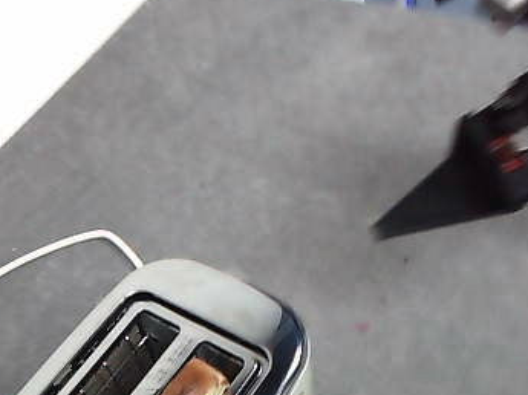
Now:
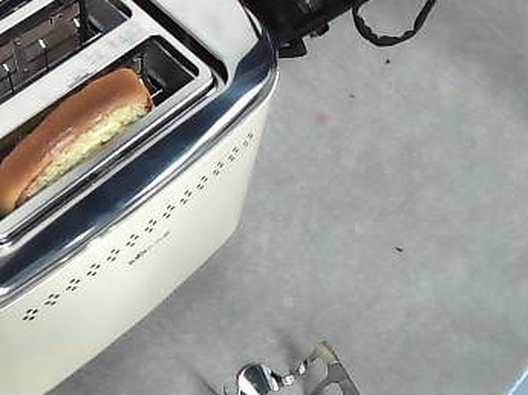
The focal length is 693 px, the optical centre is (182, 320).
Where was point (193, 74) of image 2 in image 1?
[241, 363]
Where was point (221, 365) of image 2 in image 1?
out of view
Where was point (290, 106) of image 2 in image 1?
[331, 325]
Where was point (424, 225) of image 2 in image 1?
out of view
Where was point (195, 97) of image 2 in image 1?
[248, 381]
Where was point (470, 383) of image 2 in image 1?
out of view
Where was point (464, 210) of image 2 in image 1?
[521, 376]
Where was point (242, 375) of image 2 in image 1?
out of view
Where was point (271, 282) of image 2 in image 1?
out of view
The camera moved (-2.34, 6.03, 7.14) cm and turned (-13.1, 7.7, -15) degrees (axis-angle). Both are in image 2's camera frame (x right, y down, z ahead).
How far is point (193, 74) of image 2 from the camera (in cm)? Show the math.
Same point in image 1: (241, 363)
Lens distortion: small
With the camera's turn undone = (241, 363) rotated by (13.1, -7.7, 15) degrees = (156, 207)
Shift in y = 207 - 74 = 133 px
Pixels from centre = 207 - 320 = -113 px
Depth = (focal length × move down - pixels from centre × move ahead) / shift = (693 × 6.03 - (-113) × 7.14) / 133 = (4178.79 - (-806.82)) / 133 = 4985.61 / 133 = 37.5 cm
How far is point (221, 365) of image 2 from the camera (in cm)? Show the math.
Same point in image 1: out of view, so can't triangulate
Depth ≈ 50.0 cm
